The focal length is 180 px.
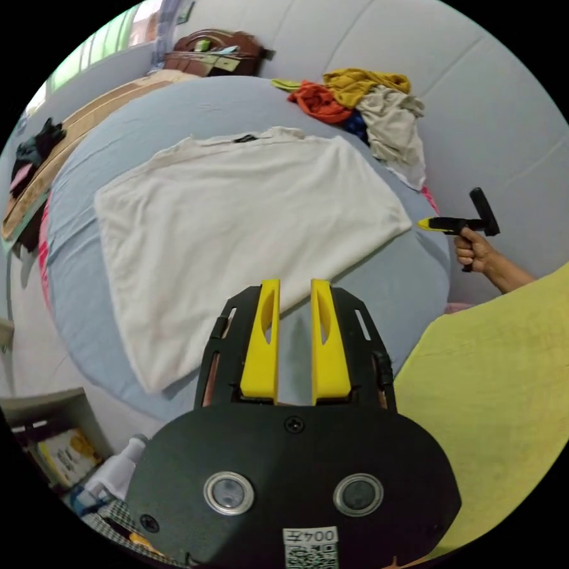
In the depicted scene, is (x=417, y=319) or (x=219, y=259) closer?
(x=219, y=259)

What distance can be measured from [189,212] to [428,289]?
646 millimetres

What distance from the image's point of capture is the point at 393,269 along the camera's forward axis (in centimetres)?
40.9

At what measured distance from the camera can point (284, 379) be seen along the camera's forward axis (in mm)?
266

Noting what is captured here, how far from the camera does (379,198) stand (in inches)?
18.28

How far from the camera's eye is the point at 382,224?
42.2 centimetres

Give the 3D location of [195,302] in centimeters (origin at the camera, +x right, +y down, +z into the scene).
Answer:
(-13.2, 2.6, 24.8)

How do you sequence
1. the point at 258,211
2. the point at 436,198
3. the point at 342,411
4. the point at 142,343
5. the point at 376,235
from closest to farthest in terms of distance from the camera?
1. the point at 342,411
2. the point at 142,343
3. the point at 258,211
4. the point at 376,235
5. the point at 436,198

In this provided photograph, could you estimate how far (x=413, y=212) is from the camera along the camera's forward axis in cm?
54.7

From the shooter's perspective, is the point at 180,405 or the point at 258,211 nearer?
the point at 180,405

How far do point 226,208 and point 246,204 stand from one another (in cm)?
4.1

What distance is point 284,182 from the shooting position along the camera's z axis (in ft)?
1.246

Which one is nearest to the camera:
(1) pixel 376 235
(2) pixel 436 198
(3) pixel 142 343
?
(3) pixel 142 343

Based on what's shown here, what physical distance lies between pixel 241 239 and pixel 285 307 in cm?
13.8

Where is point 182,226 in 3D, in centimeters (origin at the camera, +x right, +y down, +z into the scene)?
(-17.6, -10.0, 27.4)

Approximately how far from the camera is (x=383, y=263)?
40.3 centimetres

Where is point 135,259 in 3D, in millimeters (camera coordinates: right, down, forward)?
(-246, -41, 236)

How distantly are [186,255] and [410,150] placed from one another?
849 millimetres

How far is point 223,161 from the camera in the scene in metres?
0.348

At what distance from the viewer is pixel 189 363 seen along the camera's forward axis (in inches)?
8.74

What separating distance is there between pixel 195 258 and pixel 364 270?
1.117 ft

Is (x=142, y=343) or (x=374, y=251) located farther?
(x=374, y=251)

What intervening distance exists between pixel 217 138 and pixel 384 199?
1.709 ft
